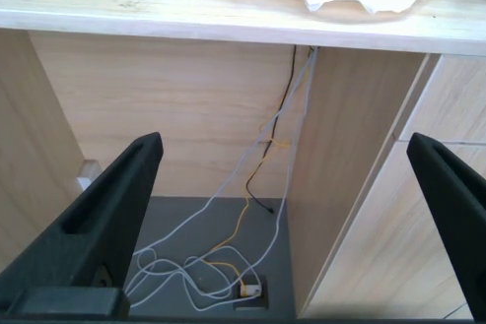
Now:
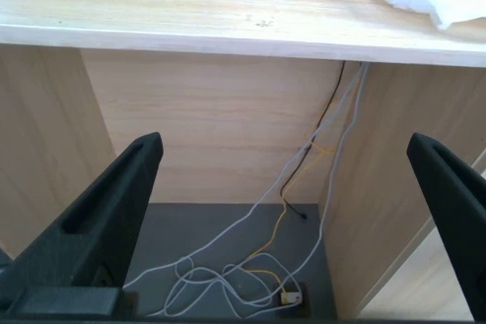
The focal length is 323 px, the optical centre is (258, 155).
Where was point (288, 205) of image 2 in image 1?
[253, 199]
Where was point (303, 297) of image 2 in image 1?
[262, 290]
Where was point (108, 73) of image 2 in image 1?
[63, 64]
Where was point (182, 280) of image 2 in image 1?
[143, 271]
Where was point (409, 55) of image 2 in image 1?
[279, 36]
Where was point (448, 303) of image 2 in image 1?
[398, 294]
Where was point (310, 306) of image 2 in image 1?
[268, 299]
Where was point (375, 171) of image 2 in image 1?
[320, 163]
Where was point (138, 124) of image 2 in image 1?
[98, 116]
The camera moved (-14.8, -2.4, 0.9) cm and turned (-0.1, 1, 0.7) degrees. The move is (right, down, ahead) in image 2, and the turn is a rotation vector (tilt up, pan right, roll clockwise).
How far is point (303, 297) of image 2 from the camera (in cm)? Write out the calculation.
In image 1: (262, 290)
Lens distortion: small
With the camera's turn undone = (262, 290) rotated by (0.1, -1, -0.7) degrees = (258, 289)
Disparity in x = 258 - 303 = -45 px
Pixels from centre = 258 - 258 = 0 px
Depth = (focal length * move right - pixels from centre * move ahead) / disparity = (323 * (-14.8) - 0 * 0.9) / (-45) = (-4780.4 - 0) / (-45) = -4780.4 / (-45) = 106.2 cm
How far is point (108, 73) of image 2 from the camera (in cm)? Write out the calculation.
In image 1: (63, 64)
Lens distortion: small
With the camera's turn undone = (63, 64) rotated by (0.1, -1, -0.7) degrees = (54, 65)
Disparity in x = 54 - 108 = -54 px
Pixels from centre = 54 - 258 = -204 px
Depth = (focal length * move right - pixels from centre * move ahead) / disparity = (323 * (-14.8) - (-204) * 0.9) / (-54) = (-4780.4 - (-183.6)) / (-54) = -4596.8 / (-54) = 85.1 cm
